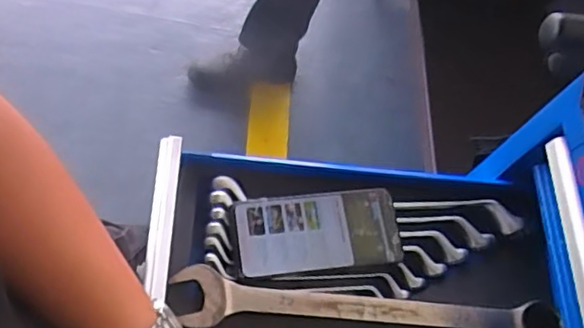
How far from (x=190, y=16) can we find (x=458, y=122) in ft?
2.686

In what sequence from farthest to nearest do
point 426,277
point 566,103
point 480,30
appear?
point 480,30 > point 426,277 > point 566,103

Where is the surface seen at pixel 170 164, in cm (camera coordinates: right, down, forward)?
(-12.1, 0.0, 56.7)

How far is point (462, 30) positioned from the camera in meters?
1.355

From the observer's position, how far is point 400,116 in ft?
5.089

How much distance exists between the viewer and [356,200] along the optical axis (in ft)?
1.907

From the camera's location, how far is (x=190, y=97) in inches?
62.09

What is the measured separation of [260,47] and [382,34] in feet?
1.046

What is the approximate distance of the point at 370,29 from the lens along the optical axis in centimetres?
154.6

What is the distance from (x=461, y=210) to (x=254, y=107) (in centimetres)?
99.9

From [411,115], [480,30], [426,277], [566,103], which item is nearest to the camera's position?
[566,103]

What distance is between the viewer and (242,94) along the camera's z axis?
5.119 feet

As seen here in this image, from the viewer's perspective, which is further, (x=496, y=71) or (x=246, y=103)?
(x=246, y=103)

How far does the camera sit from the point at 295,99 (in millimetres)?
1683

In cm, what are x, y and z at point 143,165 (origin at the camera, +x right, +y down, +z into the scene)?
(-40.3, 0.4, 154.0)

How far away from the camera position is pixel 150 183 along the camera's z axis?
5.026ft

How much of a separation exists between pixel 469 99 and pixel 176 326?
119.4cm

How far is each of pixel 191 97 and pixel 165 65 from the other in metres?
0.124

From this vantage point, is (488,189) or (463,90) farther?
(463,90)

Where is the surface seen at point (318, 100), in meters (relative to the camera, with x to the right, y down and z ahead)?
(0.075, -0.181, 1.651)

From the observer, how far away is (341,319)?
1.761 feet

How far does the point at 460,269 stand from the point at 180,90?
1141 mm

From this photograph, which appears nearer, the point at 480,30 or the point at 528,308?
the point at 528,308
